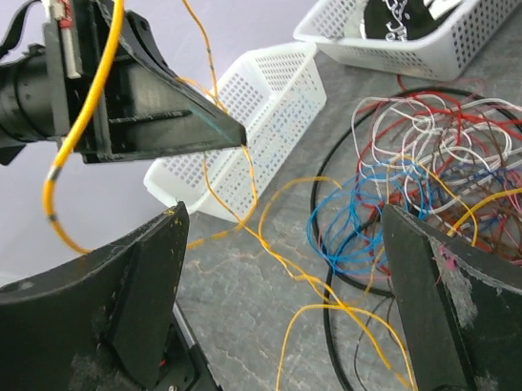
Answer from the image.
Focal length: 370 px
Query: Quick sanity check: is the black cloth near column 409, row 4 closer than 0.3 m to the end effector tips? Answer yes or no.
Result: No
